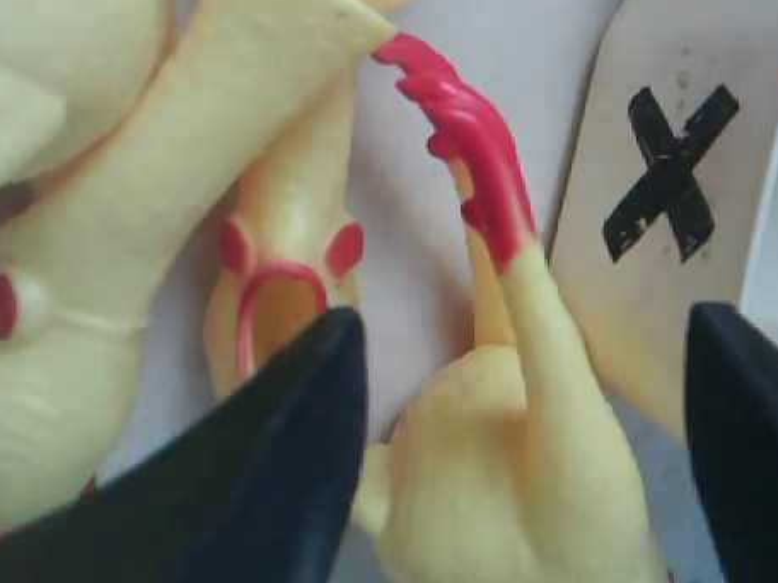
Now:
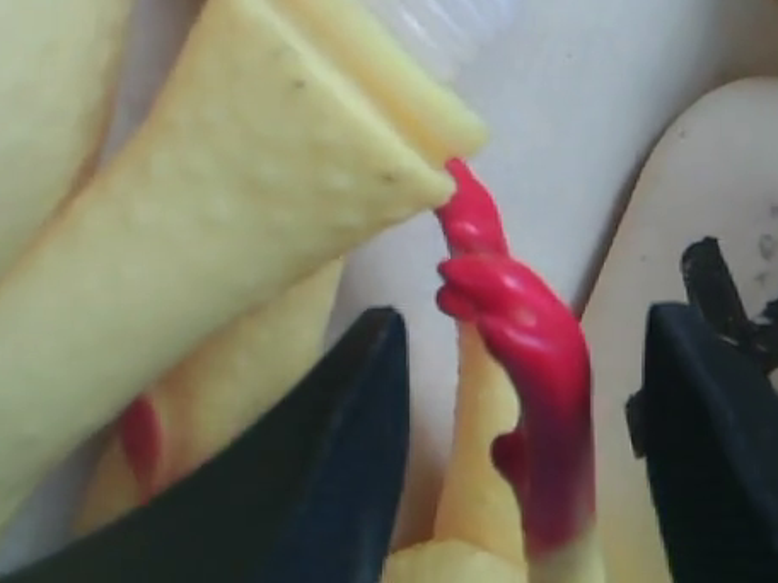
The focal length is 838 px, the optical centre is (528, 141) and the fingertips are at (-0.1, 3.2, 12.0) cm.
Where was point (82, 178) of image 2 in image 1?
[164, 50]
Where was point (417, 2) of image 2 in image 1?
out of view
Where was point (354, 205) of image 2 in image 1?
[325, 36]
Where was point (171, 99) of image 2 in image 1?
out of view
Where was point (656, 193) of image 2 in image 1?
[606, 69]
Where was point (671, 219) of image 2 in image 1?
[618, 83]
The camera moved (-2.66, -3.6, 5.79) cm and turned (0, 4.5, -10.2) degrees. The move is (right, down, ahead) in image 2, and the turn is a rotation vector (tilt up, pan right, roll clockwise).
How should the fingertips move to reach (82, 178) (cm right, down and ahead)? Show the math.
Same point in image 1: (164, 50)
Lens distortion: small
Corrected for the turn = (164, 50) rotated by (0, -4.5, 10.2) degrees = (106, -25)
Parallax in y = -25 - 178 = -203 px
Pixels from centre = -25 - 141 = -166 px
Depth = (focal length * move down - pixels from centre * move ahead) / parallax = (838 * (-3.6) - (-166) * 5.79) / (-203) = (-3016.8 - (-961.14)) / (-203) = -2055.66 / (-203) = 10.1 cm
Right of the camera = (x - centre x) * depth / focal length = (82 - 528) * 10.1 / 838 = -5.4 cm
Down from the camera = (y - centre y) * depth / focal length = (178 - 141) * 10.1 / 838 = 0.4 cm
From the fingertips = (right, down, depth) - fingertips = (-5.4, 0.4, 10.1) - (-0.1, 3.2, 12.0) = (-5.3, -2.8, -1.9) cm
Would the fingertips close on that exact spot? no
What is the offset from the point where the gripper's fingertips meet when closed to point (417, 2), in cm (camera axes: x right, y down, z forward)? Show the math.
Same point in image 1: out of view, so can't triangulate
Depth: about 10.7 cm
Right of the camera = (x - centre x) * depth / focal length = (417 - 528) * 10.7 / 838 = -1.4 cm
Down from the camera = (y - centre y) * depth / focal length = (2 - 141) * 10.7 / 838 = -1.8 cm
From the fingertips = (right, down, depth) - fingertips = (-1.4, -1.8, 10.7) - (-0.1, 3.2, 12.0) = (-1.3, -5.0, -1.3) cm
Would the fingertips close on that exact spot? no
